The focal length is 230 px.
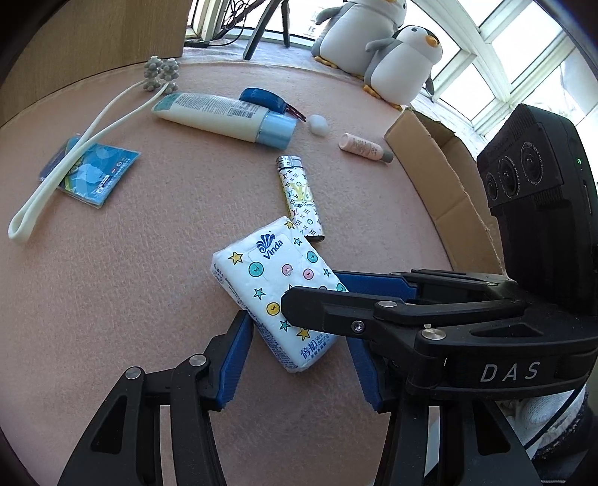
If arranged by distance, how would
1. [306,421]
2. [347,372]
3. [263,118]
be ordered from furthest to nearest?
[263,118], [347,372], [306,421]

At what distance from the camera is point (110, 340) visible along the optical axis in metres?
0.096

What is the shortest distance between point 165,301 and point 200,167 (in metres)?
0.108

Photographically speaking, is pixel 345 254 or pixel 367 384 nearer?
pixel 367 384

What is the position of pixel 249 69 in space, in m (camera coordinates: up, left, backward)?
(0.285, 0.078, -0.262)

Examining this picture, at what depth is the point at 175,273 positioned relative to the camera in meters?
0.129

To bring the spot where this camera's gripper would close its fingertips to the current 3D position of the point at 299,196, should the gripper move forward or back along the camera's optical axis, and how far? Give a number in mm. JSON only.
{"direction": "forward", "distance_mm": 44}

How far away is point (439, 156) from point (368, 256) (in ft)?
0.537

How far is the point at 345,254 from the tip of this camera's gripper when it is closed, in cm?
7.3

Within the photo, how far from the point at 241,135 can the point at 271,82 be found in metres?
0.167

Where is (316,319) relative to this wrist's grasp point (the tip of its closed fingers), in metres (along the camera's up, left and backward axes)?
(0.008, -0.007, 0.037)

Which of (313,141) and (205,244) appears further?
(313,141)

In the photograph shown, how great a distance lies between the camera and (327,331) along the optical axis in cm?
8.9

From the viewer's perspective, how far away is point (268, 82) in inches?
10.21

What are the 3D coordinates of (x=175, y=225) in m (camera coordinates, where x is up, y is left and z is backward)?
(0.020, 0.085, -0.140)

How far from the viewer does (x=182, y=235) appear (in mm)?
140

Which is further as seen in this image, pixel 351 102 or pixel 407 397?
pixel 351 102

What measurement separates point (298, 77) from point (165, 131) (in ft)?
0.833

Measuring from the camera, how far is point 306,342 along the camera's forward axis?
0.352 feet

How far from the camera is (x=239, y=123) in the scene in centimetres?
17.0

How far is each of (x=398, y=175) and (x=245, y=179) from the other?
0.198 m

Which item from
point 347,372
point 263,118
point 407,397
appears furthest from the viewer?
point 263,118

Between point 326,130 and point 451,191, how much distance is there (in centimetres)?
16.2

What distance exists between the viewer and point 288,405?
0.397 feet

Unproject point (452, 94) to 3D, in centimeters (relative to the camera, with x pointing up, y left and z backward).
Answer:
(82.9, -78.4, -76.8)

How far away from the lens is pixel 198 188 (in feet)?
0.516

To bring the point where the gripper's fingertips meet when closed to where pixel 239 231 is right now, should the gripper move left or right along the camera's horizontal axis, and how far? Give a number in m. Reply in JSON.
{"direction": "left", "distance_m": 0.042}
